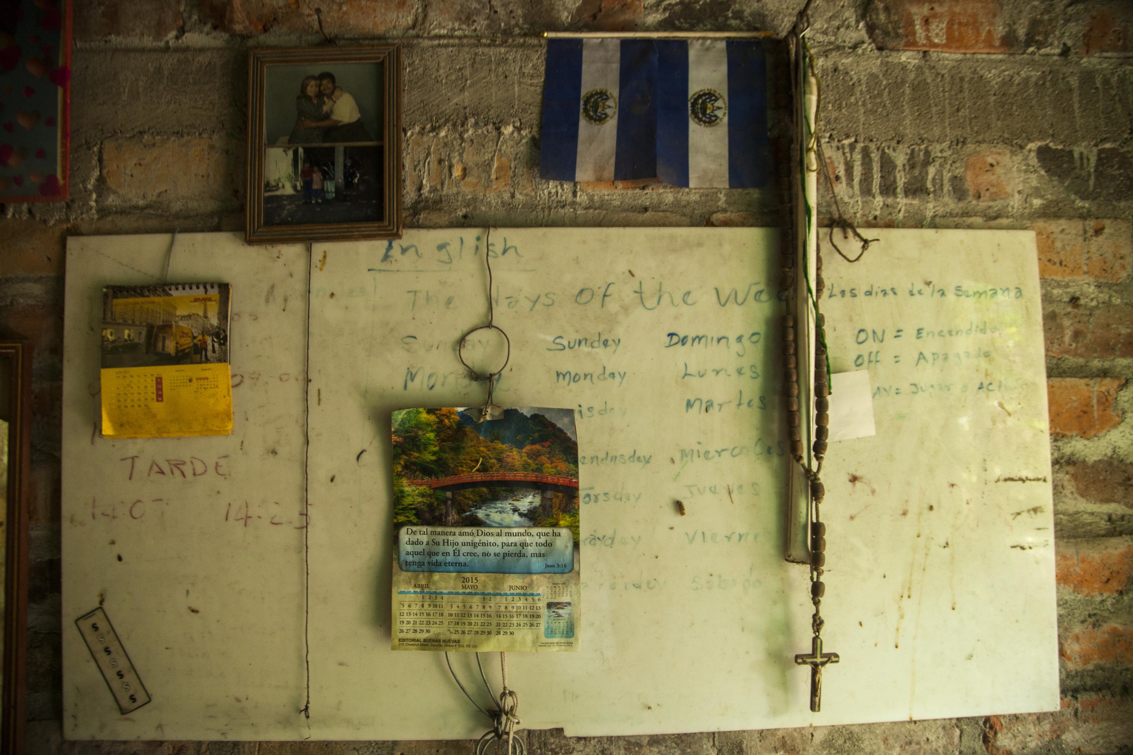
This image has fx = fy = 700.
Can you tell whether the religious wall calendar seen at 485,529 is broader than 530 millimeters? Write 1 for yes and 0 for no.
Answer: 0
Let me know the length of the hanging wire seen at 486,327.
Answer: I'd guess 234 millimeters.
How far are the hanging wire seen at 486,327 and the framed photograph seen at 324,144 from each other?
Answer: Around 307 millimeters, point to point.
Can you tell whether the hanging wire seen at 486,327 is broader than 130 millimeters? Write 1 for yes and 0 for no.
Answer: 0
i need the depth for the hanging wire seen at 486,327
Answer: About 868 millimeters from the camera.
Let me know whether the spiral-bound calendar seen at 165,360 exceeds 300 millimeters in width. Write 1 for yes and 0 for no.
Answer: 0
